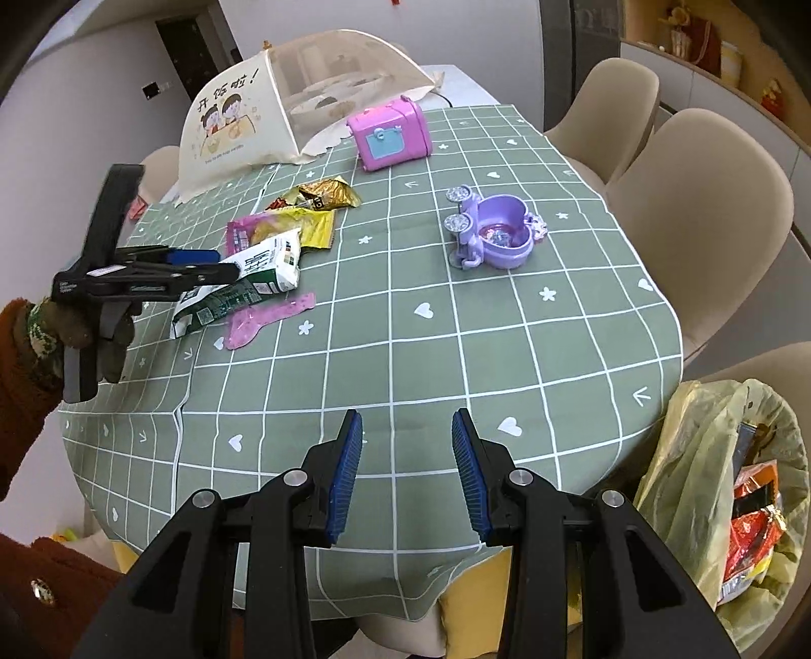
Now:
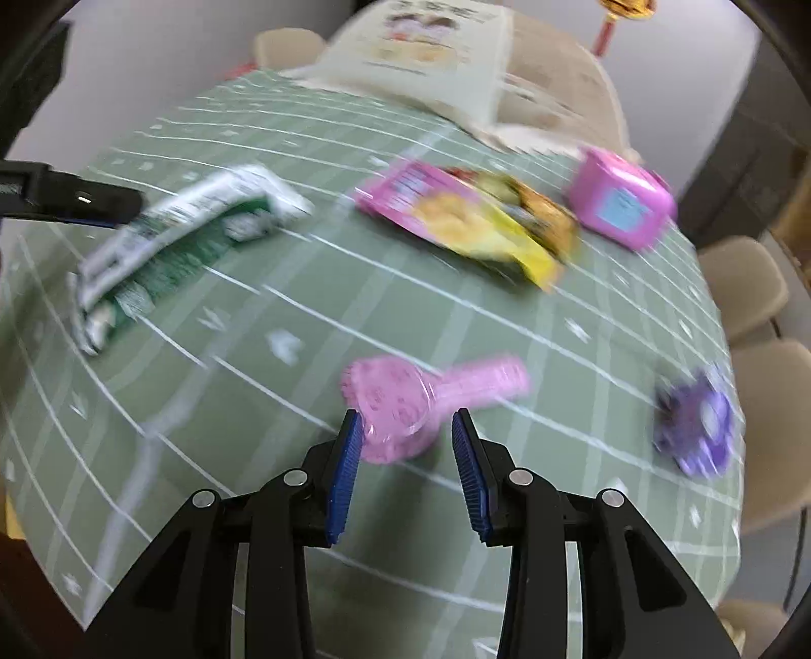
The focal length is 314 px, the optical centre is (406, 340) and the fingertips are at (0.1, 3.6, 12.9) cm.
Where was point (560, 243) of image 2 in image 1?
[340, 200]
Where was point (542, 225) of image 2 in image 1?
[321, 200]
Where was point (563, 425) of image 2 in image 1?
[362, 294]
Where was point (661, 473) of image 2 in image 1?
[473, 280]
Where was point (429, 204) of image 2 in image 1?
[253, 240]
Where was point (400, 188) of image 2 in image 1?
[239, 242]
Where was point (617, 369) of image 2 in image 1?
[404, 241]
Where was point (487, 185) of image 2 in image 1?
[290, 199]
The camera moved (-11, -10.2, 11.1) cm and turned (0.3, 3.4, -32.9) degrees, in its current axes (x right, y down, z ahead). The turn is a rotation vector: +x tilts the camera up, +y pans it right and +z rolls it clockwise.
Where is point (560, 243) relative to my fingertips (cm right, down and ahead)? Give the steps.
Same point in image 1: (340, 200)
Lens distortion: too large to triangulate
Depth by eye ≈ 20.8 cm
Right of the camera ≈ 11.6 cm
Down from the camera ≈ -7.3 cm
From the fingertips = (right, down, depth) - fingertips = (11.6, -7.3, 20.8) - (0.1, 3.6, 12.9) = (11.5, -10.9, 7.9) cm
Is that point where the fingertips would close? no
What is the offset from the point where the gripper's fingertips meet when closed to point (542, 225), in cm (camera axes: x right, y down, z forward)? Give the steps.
Same point in image 1: (321, 200)
Lens distortion: too large to triangulate
Depth by eye ≈ 20.2 cm
Right of the camera ≈ 9.9 cm
Down from the camera ≈ -8.3 cm
From the fingertips = (right, down, depth) - fingertips = (9.9, -8.3, 20.2) - (0.1, 3.6, 12.9) = (9.8, -11.9, 7.3) cm
Is that point where the fingertips would close? no
